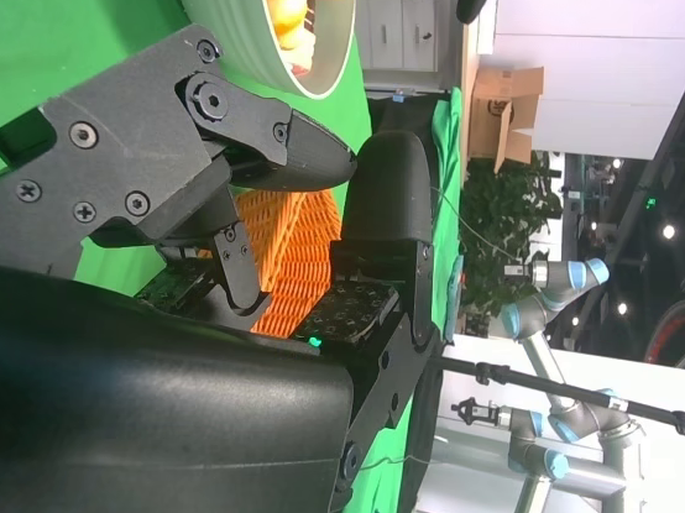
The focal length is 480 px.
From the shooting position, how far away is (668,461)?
164.9cm

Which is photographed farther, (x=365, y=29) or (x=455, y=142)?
(x=365, y=29)

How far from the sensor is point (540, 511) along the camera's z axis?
1.27m

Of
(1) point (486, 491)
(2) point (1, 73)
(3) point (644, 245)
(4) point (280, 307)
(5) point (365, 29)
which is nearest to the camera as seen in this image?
(2) point (1, 73)

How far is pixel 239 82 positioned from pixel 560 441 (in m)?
1.59

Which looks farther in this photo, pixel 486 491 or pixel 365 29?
pixel 365 29

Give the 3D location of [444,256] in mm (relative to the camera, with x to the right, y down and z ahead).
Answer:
(312, 0, 1462)

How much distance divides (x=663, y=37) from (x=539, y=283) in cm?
152.5

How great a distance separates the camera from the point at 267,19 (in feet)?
0.96

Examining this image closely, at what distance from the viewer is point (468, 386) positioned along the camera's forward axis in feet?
5.31

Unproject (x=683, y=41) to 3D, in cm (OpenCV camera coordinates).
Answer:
(146.6, -92.7, 200.1)

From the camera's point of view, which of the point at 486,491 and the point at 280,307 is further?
the point at 486,491

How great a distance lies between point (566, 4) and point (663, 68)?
1.867ft

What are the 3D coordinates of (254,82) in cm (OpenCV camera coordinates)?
(-8.6, -17.0, 47.2)

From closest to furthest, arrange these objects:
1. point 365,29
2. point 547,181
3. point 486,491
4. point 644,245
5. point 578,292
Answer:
1. point 578,292
2. point 486,491
3. point 365,29
4. point 547,181
5. point 644,245

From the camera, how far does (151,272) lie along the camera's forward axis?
36.1 centimetres

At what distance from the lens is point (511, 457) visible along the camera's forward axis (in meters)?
1.41

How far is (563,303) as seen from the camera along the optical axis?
1.38 m

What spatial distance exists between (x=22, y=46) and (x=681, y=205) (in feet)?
19.30

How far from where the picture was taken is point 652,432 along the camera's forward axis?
1.71 metres

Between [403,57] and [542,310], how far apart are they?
4.114ft

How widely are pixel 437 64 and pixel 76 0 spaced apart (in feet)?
6.78

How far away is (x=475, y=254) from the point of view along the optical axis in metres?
4.04
